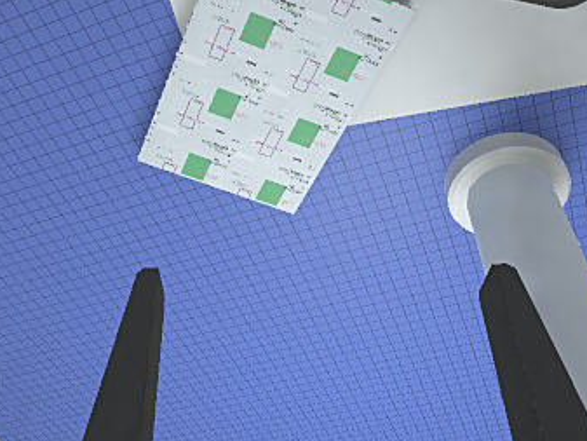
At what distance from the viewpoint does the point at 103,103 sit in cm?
49.8

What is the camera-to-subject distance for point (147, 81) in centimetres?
48.5

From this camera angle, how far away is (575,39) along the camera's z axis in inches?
18.18

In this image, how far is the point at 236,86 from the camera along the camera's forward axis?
47.3cm

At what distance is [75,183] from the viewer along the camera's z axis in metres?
0.550
